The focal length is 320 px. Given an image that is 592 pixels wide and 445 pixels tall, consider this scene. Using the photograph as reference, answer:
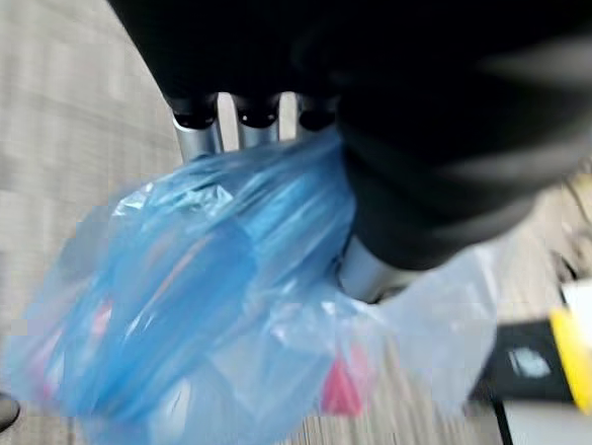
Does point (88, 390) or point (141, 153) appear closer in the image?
point (88, 390)

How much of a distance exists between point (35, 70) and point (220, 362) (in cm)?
72.0

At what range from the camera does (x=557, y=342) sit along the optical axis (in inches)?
42.56

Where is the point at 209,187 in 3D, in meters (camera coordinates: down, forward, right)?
(-0.014, 0.125, -0.033)

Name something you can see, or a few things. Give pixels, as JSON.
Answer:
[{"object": "bag", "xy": [201, 313]}]

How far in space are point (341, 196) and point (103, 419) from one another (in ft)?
0.40

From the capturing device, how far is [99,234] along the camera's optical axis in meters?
0.12

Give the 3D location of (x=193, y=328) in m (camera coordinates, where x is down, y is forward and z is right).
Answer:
(0.041, 0.121, -0.039)

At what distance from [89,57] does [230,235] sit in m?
0.75

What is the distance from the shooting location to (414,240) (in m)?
0.07

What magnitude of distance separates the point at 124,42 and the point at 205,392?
82.7 centimetres

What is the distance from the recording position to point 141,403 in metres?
0.12

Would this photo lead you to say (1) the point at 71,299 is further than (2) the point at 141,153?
No

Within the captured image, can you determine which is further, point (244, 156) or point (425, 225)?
point (244, 156)

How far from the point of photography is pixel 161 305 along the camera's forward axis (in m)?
0.12

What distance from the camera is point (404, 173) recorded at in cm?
6.1

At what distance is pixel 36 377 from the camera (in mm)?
93

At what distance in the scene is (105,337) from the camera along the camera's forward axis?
119 mm
